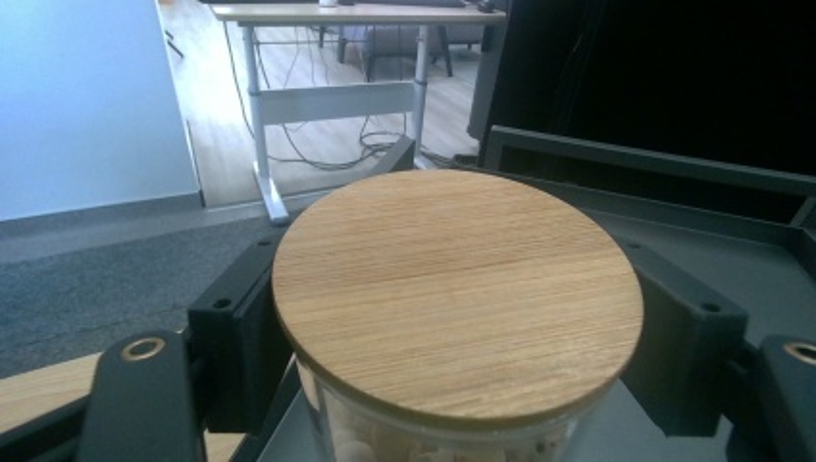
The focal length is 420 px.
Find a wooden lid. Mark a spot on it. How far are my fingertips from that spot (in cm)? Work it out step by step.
Where the fingertips would meet: at (445, 254), depth ~ 11.2 cm
Wooden lid: at (457, 289), depth ~ 7.2 cm
Ahead = object depth - fingertip depth = 7.2 - 11.2 = -4.0 cm
Right of the fingertips ~ -0.2 cm
Down from the fingertips ~ 0.4 cm
Total distance = sqrt(ahead**2 + right**2 + down**2) = sqrt((-4.0)**2 + (-0.2)**2 + 0.4**2) = 4.0 cm
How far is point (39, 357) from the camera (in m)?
1.020
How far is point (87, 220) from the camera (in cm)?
142.9
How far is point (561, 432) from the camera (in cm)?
6.0
